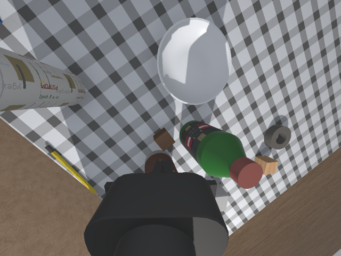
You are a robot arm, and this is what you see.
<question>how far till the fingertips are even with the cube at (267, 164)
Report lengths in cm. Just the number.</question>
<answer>11.2</answer>
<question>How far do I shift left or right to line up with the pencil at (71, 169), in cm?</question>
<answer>left 17.5</answer>
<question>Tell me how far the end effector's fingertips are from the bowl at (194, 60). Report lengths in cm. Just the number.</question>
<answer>19.5</answer>
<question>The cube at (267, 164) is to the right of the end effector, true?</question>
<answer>yes</answer>
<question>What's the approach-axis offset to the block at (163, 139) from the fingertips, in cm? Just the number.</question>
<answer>7.3</answer>
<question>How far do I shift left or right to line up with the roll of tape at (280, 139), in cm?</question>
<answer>right 29.5</answer>
